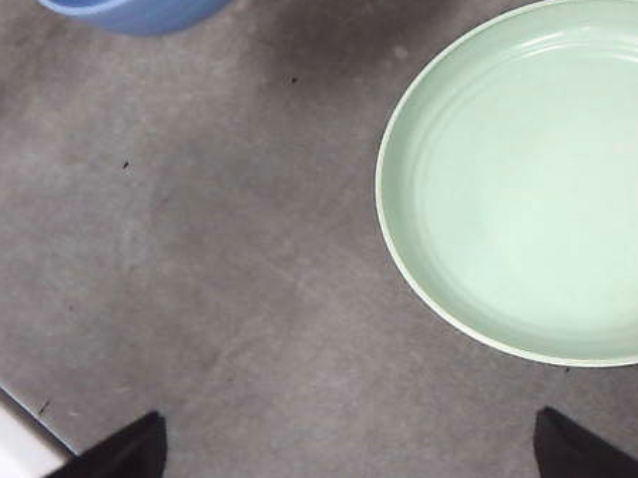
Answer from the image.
> The point at (67,219) to the plate at pixel (587,172), how far? (in centimetres) Digits only.
31.4
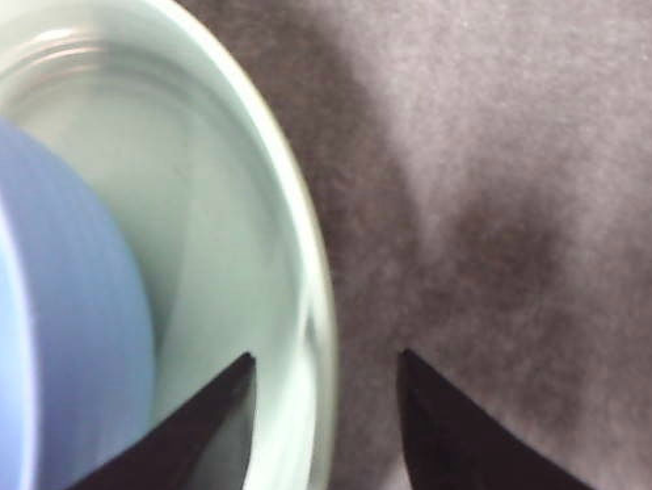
> The point at (504,445) to the point at (234,172), how far? (in centimetres) Digits only.
9.6
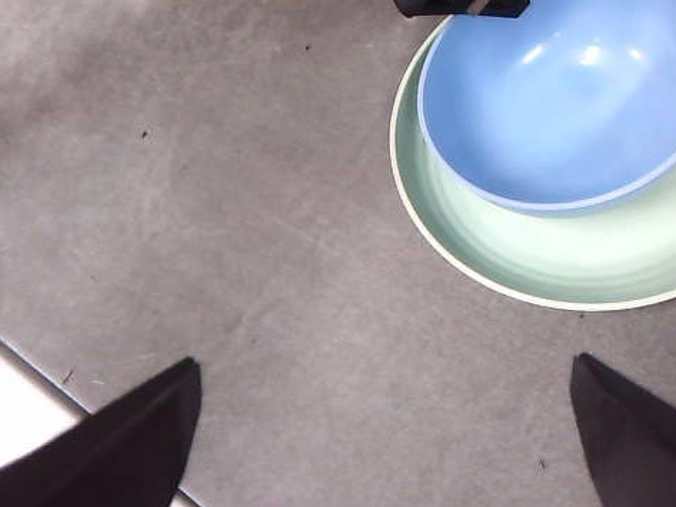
> The desk at pixel (133,167) to the bowl at pixel (573,76), how far? (in centimetres) Digits only.
27.6
